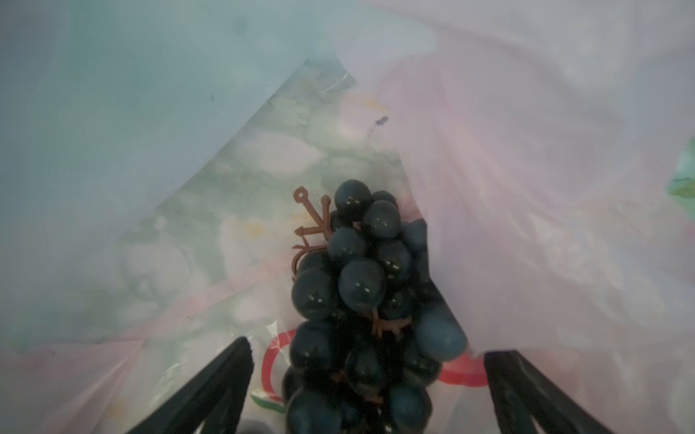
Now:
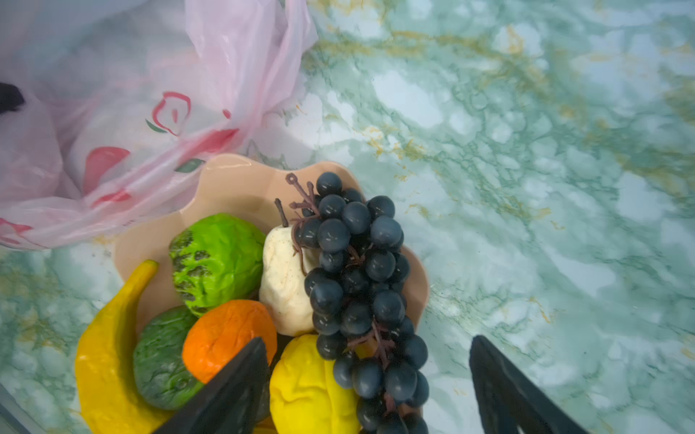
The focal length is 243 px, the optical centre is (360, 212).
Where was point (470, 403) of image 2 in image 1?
out of view
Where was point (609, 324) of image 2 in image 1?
out of view
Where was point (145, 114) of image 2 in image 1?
hidden
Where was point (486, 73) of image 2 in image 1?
out of view
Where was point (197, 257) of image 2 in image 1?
out of view
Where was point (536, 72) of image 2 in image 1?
out of view
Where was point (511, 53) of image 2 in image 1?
out of view
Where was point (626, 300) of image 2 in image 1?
out of view
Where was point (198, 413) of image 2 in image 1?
on the gripper
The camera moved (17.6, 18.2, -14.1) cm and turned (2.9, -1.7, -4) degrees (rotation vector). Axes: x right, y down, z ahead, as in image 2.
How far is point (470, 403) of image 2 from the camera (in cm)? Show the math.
Match in image 1: out of view, so can't triangulate
Depth ≈ 22.1 cm
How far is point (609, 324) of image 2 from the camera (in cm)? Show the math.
Match in image 1: out of view, so can't triangulate
Depth ≈ 22.6 cm
